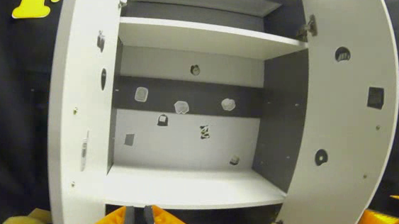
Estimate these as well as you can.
[request] Estimate depth: the cabinet near (x=190, y=76). Measure in mm. Format: JSON
[reply] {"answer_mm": 753}
[request] Any idea how far the surface at (x=169, y=123) is from the cabinet near (x=190, y=76) in mm? Format: JSON
[reply] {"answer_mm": 192}
[request] I'd like the distance from the camera to the surface at (x=26, y=148). Measure in mm. Format: JSON
[reply] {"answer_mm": 657}
[request] How far back from the lens is the surface at (x=24, y=147) in mm? Format: JSON
[reply] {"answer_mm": 654}
[request] Where along the depth axis is the surface at (x=289, y=149), counting from the camera in mm? Format: JSON
[reply] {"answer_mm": 599}
[request] Is the surface at (x=258, y=116) or the surface at (x=212, y=27) the nearer one? Format: JSON
[reply] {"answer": "surface at (x=212, y=27)"}
